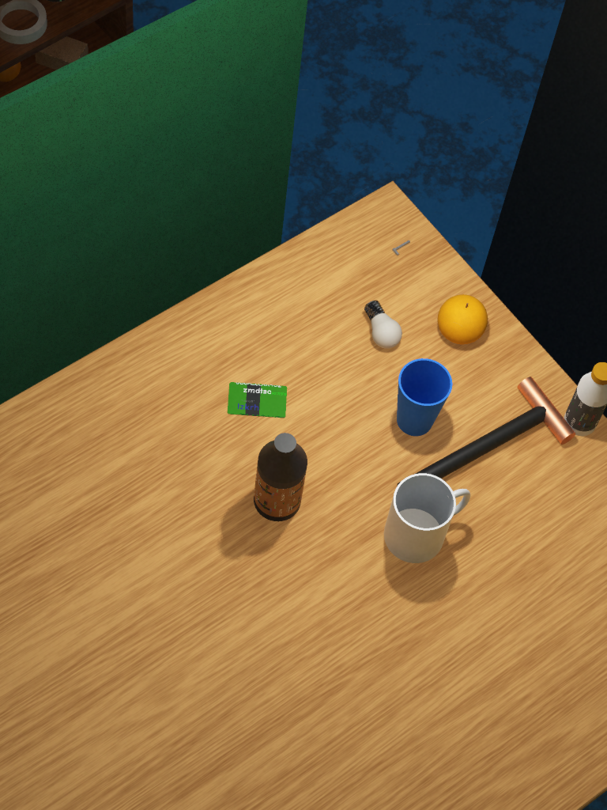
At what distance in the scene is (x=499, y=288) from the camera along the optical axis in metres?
3.21

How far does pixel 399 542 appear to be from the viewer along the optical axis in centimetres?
228.7

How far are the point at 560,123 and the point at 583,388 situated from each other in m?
0.60

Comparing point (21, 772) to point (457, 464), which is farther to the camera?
point (457, 464)

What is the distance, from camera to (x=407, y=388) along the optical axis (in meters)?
2.40

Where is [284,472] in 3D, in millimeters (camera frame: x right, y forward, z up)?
(-26, 2225, -91)

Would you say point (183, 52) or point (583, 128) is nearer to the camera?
point (183, 52)

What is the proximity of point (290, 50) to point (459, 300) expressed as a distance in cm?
53.8

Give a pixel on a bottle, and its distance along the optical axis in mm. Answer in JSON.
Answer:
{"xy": [588, 401], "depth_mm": 2359}

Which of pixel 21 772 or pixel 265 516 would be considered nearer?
pixel 21 772

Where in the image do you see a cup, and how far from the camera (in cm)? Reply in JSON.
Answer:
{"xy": [421, 389], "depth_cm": 241.3}

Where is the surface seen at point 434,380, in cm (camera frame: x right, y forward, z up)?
(19.0, 238.3, 3.6)

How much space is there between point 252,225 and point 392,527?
0.96 metres

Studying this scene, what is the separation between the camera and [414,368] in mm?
2366

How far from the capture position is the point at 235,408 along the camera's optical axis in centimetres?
242.4

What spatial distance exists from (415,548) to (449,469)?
153 mm

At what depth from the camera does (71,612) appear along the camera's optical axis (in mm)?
2253

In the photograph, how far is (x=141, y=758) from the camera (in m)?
2.16

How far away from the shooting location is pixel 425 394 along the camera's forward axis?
2419mm
